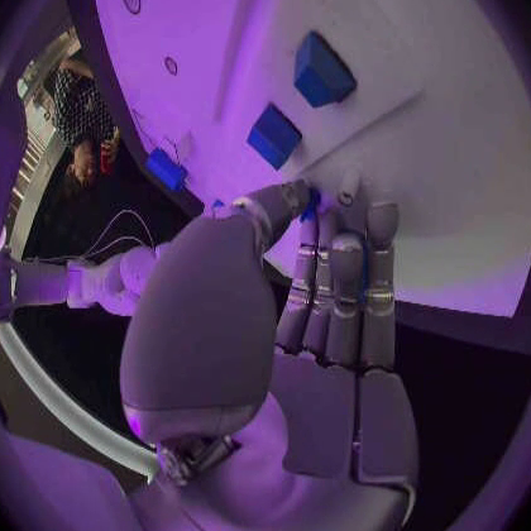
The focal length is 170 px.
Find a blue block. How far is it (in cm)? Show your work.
Position in the image: (273, 135)
Endpoints: (257, 120), (290, 153)
Apparent size = √((290 − 257)² + (153 − 120)²) = 47 px
Actual size ≈ 2.1 cm
Distance = focal length × actual size ÷ apparent size = 170 × 2.1 ÷ 47 = 7.6 cm
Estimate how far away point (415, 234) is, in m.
0.09
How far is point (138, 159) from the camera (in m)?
0.43
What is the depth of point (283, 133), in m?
0.08
